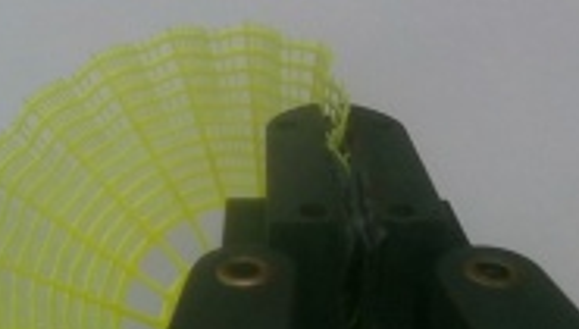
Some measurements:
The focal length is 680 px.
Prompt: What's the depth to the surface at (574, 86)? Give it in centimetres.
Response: about 22.3cm

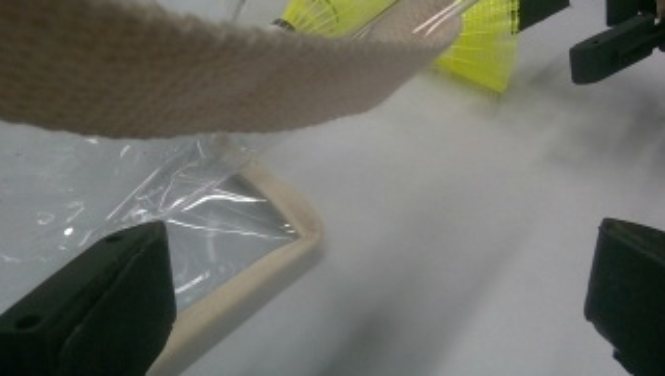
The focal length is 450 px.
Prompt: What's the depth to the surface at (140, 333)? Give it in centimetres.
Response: about 7.7cm

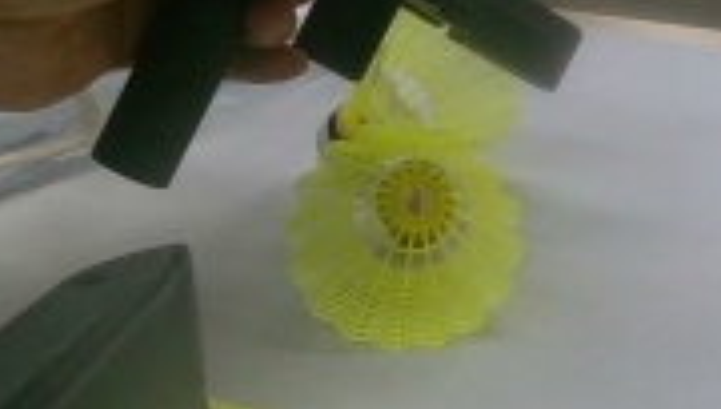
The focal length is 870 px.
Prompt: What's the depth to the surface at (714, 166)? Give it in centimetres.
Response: about 32.7cm

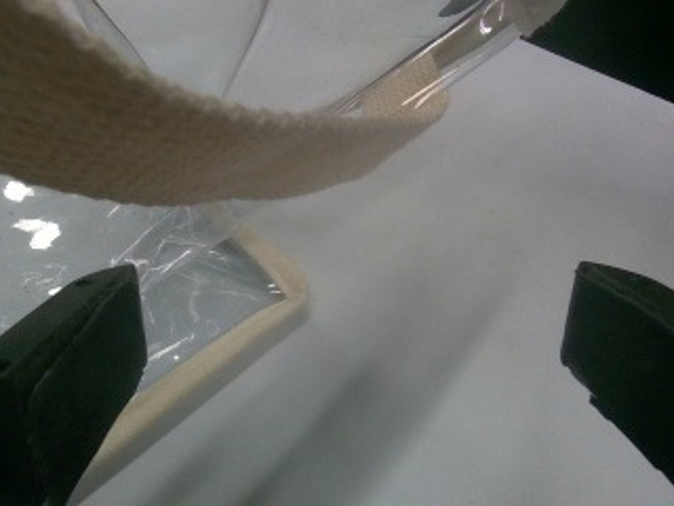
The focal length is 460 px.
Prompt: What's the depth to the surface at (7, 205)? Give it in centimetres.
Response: about 18.0cm

